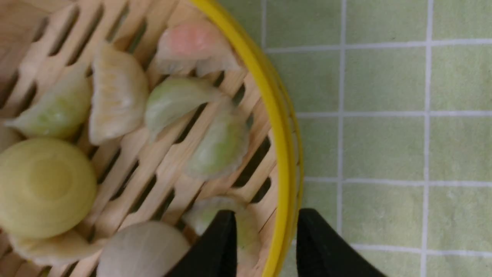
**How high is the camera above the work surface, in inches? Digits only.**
8.4

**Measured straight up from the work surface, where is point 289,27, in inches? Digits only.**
0.0

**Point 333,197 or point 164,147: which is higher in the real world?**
point 164,147

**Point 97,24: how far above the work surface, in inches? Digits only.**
1.0

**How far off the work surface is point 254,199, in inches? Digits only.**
1.1

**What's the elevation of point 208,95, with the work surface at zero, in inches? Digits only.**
1.4

